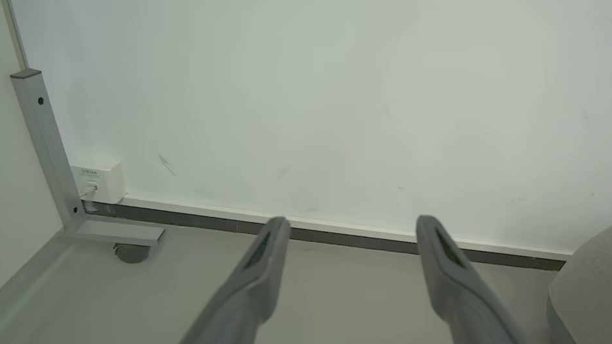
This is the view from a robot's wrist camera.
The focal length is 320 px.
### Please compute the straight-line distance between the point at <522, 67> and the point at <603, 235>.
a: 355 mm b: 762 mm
a

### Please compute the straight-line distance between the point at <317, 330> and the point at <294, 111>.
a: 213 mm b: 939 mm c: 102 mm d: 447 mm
d

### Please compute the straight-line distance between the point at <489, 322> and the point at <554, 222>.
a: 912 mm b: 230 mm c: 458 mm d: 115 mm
a

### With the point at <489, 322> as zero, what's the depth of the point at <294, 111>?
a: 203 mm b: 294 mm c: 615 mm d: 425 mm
c

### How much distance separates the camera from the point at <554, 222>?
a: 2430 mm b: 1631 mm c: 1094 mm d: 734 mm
d

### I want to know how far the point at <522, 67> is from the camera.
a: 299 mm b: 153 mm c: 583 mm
c

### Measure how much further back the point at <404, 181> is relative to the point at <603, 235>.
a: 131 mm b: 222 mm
b

